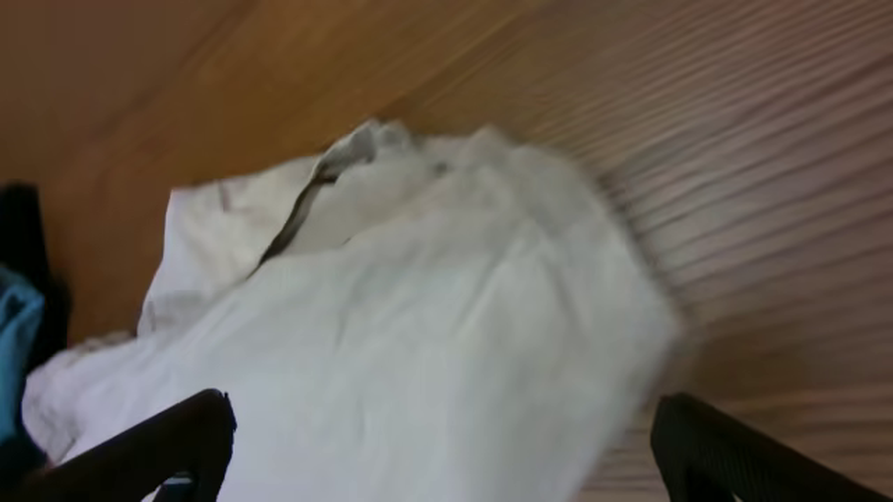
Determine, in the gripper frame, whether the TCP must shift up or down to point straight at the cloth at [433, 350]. down
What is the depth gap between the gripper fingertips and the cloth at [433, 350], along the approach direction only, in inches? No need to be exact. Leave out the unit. 4
